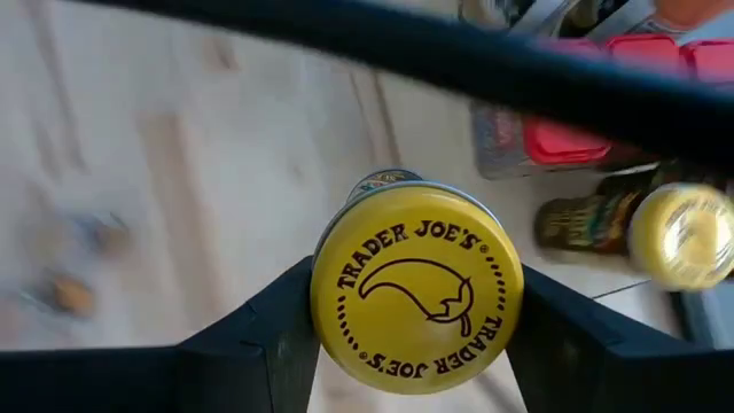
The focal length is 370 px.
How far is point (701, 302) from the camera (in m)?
0.32
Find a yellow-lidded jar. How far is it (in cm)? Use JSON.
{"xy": [416, 285], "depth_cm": 8.1}
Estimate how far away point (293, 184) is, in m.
0.31
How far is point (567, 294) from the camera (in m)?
0.08
